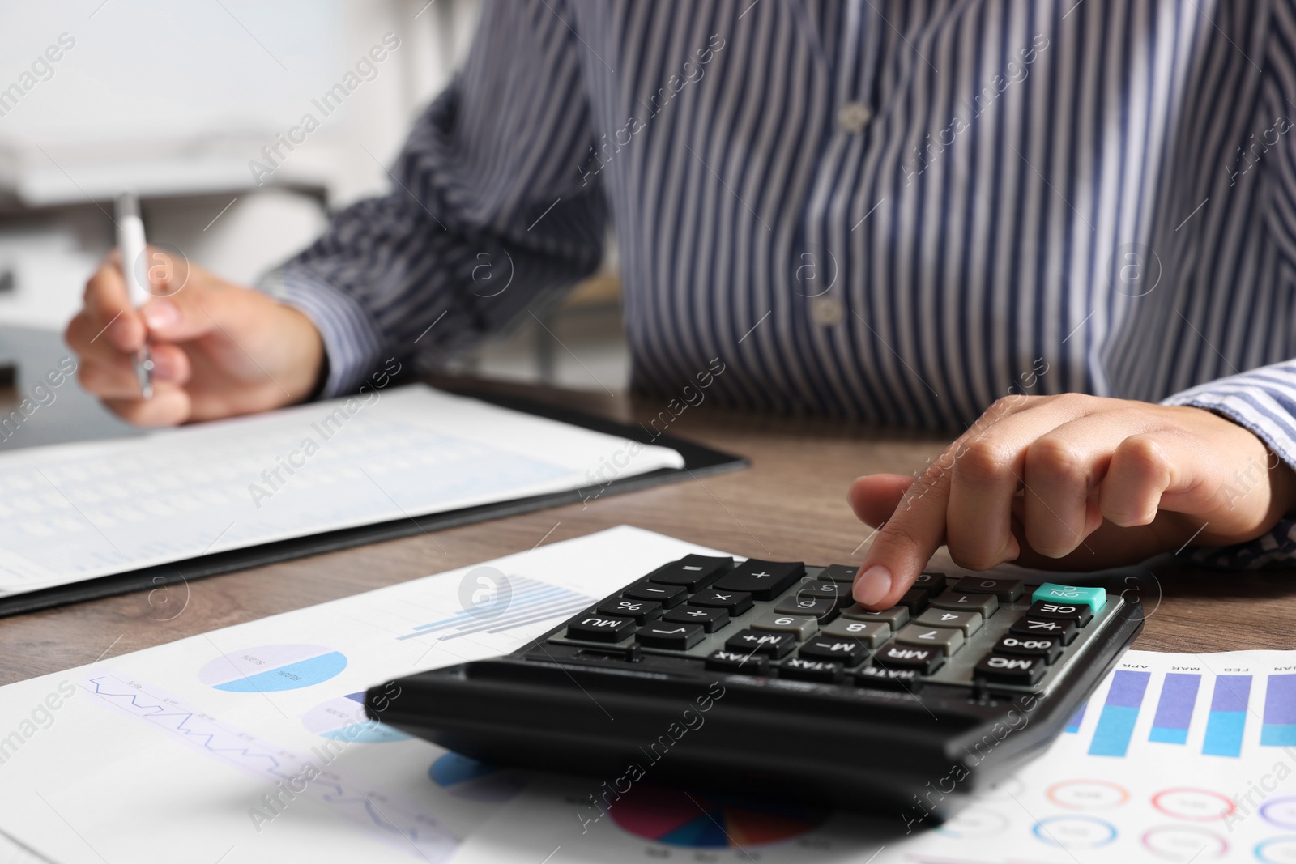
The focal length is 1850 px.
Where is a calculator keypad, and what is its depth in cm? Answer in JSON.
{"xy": [844, 630], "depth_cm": 46.4}
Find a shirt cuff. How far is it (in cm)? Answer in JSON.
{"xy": [330, 325], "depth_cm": 89.4}
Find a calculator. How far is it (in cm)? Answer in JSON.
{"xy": [787, 684], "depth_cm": 44.0}
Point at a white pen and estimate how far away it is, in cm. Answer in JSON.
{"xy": [133, 278], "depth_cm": 80.4}
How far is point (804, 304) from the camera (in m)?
0.836
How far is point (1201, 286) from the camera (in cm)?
79.8
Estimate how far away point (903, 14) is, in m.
0.801
